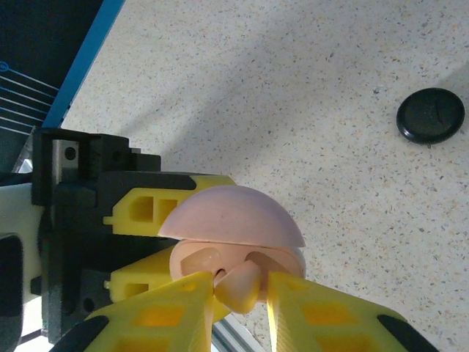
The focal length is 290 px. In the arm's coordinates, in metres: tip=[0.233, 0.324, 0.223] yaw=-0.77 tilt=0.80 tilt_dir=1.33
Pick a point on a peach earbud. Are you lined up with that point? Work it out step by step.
Peach earbud: pixel (241, 284)
Where the gripper would land if it went straight down: (239, 285)
Offset right in the picture ≈ 0.003 m
Offset up in the picture ≈ 0.001 m
Picture right, in the arm's axes = (cos(yaw), sin(yaw)) = (cos(-0.77), sin(-0.77)) = (0.718, -0.696)
Picture up, in the arm's axes = (-sin(yaw), cos(yaw)) = (0.696, 0.718)
Move = offset right · picture right + offset up · picture up = 0.003 · (0.718, -0.696) + 0.001 · (0.696, 0.718) = (0.003, -0.001) m
Goal = tip + move = (0.233, 0.324) + (0.003, -0.001) = (0.236, 0.323) m
Length of the move = √(0.003² + (-0.001)²) = 0.003 m
Lined up (within 0.02 m)? 0.003 < 0.02, so yes
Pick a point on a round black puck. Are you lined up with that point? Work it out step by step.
Round black puck: pixel (431, 114)
Where the gripper would land if it went straight down: (239, 285)
Offset right in the picture ≈ 0.087 m
Offset up in the picture ≈ 0.115 m
Picture right, in the arm's axes = (cos(yaw), sin(yaw)) = (cos(-0.77), sin(-0.77)) = (0.718, -0.696)
Picture up, in the arm's axes = (-sin(yaw), cos(yaw)) = (0.696, 0.718)
Move = offset right · picture right + offset up · picture up = 0.087 · (0.718, -0.696) + 0.115 · (0.696, 0.718) = (0.143, 0.022) m
Goal = tip + move = (0.233, 0.324) + (0.143, 0.022) = (0.376, 0.346) m
Length of the move = √(0.143² + 0.022²) = 0.145 m
Lined up (within 0.02 m)? 0.145 ≥ 0.02, so no
